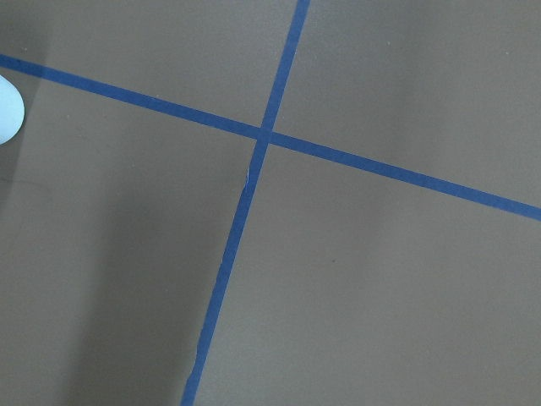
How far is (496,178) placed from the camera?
1.098ft

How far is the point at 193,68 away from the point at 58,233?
176mm

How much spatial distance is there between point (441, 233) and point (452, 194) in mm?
35

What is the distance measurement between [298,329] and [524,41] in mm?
316

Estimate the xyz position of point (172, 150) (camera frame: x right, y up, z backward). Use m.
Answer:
(-0.082, 0.042, -0.324)

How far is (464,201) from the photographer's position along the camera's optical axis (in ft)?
1.093

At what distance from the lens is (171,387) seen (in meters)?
0.320

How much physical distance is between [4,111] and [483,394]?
450mm

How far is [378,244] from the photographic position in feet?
1.080

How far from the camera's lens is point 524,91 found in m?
0.337

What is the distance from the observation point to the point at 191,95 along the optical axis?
32.6 centimetres

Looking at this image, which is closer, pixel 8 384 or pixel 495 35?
pixel 8 384

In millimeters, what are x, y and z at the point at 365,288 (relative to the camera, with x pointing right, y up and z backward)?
(80, -73, -328)

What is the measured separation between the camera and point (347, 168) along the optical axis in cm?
33.0

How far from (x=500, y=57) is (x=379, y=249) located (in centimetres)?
19.8

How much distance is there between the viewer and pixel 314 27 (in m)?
0.331

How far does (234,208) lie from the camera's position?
0.325 meters

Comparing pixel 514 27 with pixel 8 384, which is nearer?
pixel 8 384

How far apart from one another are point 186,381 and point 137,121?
21.8 cm

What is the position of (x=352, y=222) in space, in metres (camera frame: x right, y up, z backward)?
(0.069, -0.018, -0.329)
